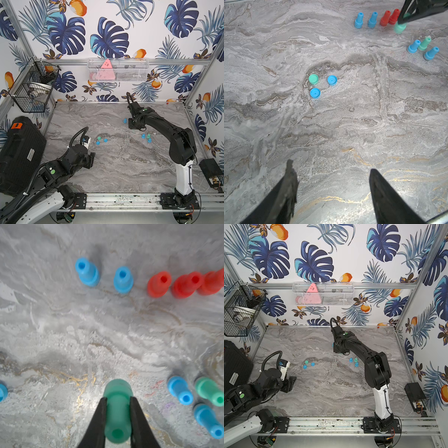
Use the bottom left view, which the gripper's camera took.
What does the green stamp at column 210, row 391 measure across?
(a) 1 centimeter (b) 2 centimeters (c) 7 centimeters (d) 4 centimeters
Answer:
(b) 2 centimeters
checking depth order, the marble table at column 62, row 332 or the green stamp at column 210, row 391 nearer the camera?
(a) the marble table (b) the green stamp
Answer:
(b) the green stamp
